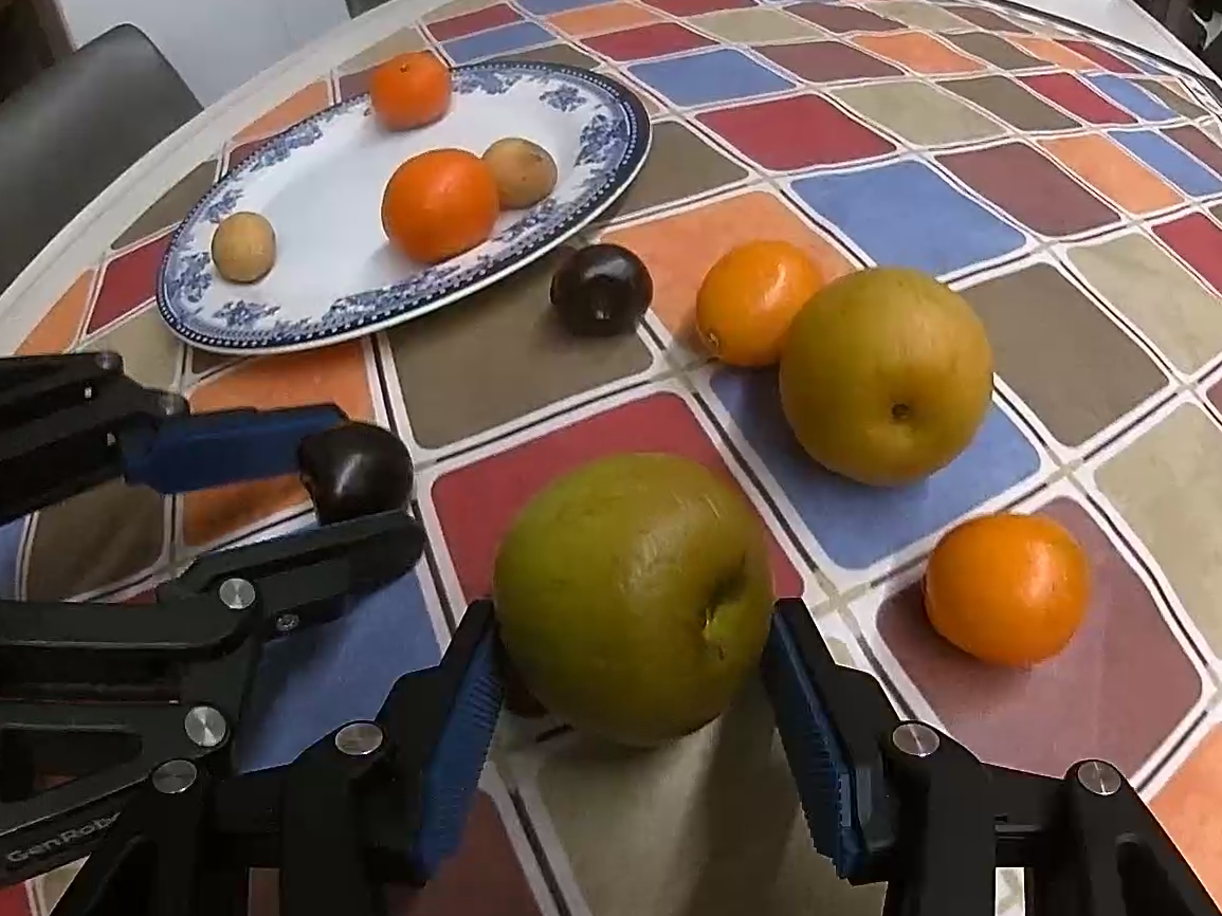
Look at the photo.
(1) Which side of the frame, left or right, is free of the plate at (341, 282)?
Solution: Right
(2) For a viewer looking at a mirror reflection of this photo, which item sits on the left-hand side, the large green fruit at (628, 583) or the orange at (1005, 579)?
Solution: The orange
(3) Project the centers of the large green fruit at (628, 583) and the orange at (1005, 579) onto the image's horizontal axis. Which end of the resulting interval, right or left, comes from the large green fruit at (628, 583)?
Solution: Left
(4) Moving sideways at a steady speed, the plate at (341, 282) would exit the picture slowest by heading which way, left or right?
Solution: Right
